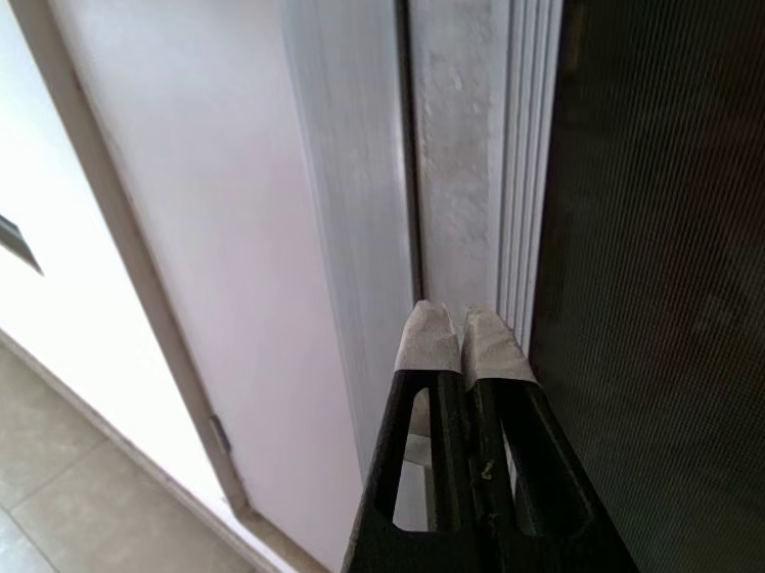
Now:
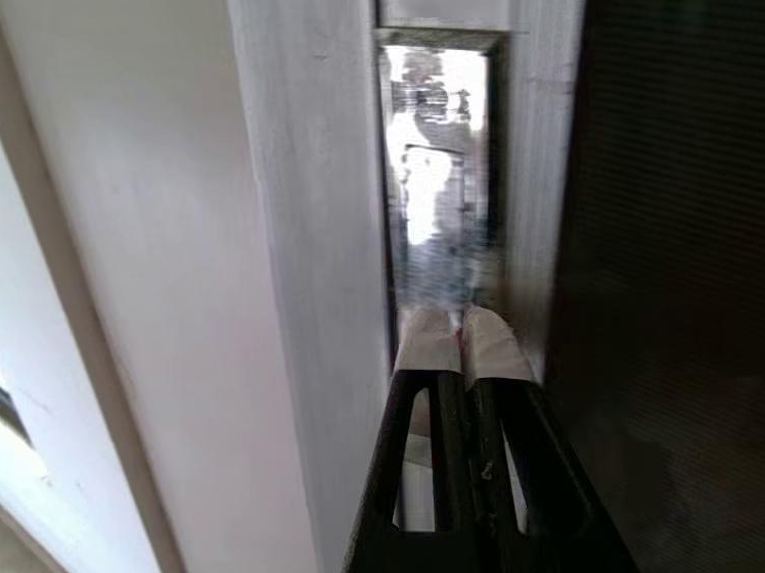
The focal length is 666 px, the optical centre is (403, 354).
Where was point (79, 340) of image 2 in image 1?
[59, 106]
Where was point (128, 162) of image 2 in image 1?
out of view
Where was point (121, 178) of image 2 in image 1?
out of view
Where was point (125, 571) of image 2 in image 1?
[143, 392]
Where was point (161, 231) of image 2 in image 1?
out of view
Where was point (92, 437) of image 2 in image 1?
[90, 233]
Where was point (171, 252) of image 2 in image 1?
out of view
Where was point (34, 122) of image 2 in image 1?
out of view
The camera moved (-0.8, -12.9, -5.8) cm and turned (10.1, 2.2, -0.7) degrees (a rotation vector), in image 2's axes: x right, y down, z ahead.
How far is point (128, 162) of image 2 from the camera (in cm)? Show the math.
Match in image 1: out of view, so can't triangulate
Depth ~ 56.8 cm
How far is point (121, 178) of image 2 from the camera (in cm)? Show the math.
Match in image 1: out of view, so can't triangulate
Depth ~ 58.7 cm
